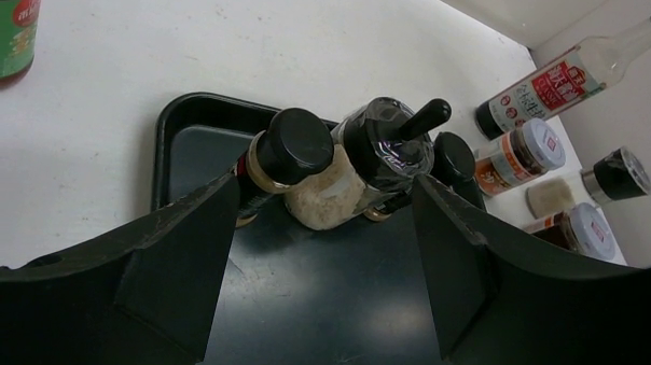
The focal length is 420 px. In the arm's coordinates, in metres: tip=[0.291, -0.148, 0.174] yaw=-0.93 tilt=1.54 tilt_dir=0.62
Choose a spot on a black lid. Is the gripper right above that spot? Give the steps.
Black lid: pixel (295, 146)
Where the gripper would land: (172, 295)
Error right in the image ≈ 0.018 m
Error up in the image ≈ 0.055 m
Image right, in the arm's axes = (cos(yaw), sin(yaw)) = (cos(-0.93), sin(-0.93)) = (0.598, -0.802)
Image up, in the arm's axes = (-sin(yaw), cos(yaw)) = (0.802, 0.598)
Move = error right × image right + error up × image up = 0.018 × (0.598, -0.802) + 0.055 × (0.802, 0.598) = (0.055, 0.018) m
Target = tip + move = (0.291, -0.148) + (0.055, 0.018) = (0.346, -0.130) m
Distance to move = √(0.055² + 0.018²) = 0.058 m
Lined up (within 0.02 m)? 0.058 ≥ 0.02, so no
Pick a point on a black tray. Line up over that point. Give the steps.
Black tray: pixel (321, 309)
Where the gripper would land: (172, 295)
Error right in the image ≈ 0.107 m
Error up in the image ≈ 0.008 m, after correcting for the viewing angle (in raw pixels, the point is below the landing spot)
Image right, in the arm's axes = (cos(yaw), sin(yaw)) = (cos(-0.93), sin(-0.93)) = (0.598, -0.802)
Image up, in the arm's axes = (-sin(yaw), cos(yaw)) = (0.802, 0.598)
Move = error right × image right + error up × image up = 0.107 × (0.598, -0.802) + 0.008 × (0.802, 0.598) = (0.070, -0.081) m
Target = tip + move = (0.291, -0.148) + (0.070, -0.081) = (0.361, -0.229) m
Distance to move = √(0.070² + (-0.081)²) = 0.107 m
Lined up before the move (within 0.02 m)? 0.107 ≥ 0.02, so no
